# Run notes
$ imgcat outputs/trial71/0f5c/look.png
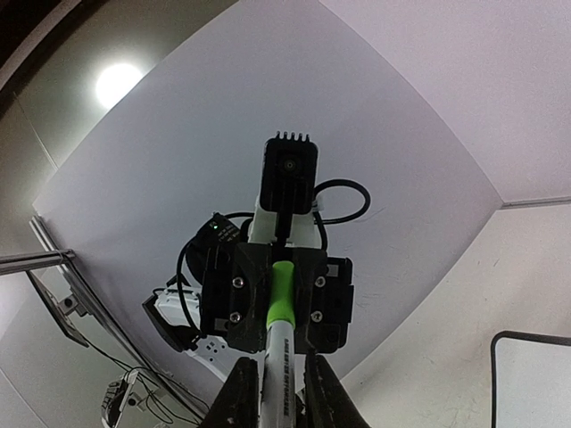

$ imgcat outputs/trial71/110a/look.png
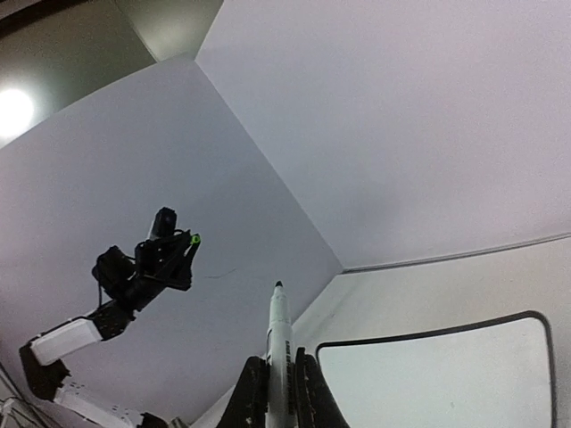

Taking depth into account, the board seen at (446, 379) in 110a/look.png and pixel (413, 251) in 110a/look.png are 59cm apart.
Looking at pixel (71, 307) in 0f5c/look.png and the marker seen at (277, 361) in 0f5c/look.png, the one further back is pixel (71, 307) in 0f5c/look.png.
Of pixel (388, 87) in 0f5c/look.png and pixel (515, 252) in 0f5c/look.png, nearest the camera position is pixel (515, 252) in 0f5c/look.png.
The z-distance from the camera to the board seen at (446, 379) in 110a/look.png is 26cm.
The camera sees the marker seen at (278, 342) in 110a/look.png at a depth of 10cm.
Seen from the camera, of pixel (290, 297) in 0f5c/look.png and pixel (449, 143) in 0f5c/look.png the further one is pixel (449, 143) in 0f5c/look.png.
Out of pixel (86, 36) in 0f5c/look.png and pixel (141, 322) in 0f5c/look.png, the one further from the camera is pixel (86, 36) in 0f5c/look.png.
